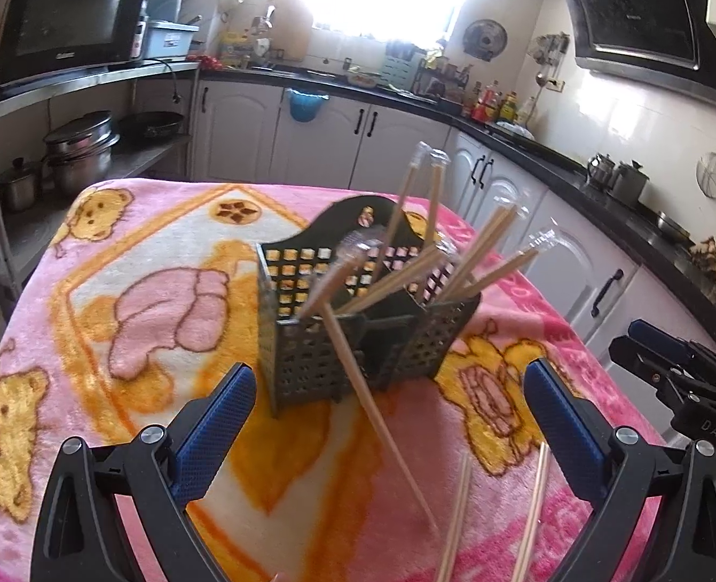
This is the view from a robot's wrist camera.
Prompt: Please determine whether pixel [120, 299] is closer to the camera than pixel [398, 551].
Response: no

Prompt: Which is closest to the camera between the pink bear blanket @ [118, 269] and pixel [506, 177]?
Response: the pink bear blanket @ [118, 269]

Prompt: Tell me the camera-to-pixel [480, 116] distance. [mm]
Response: approximately 1546 millimeters

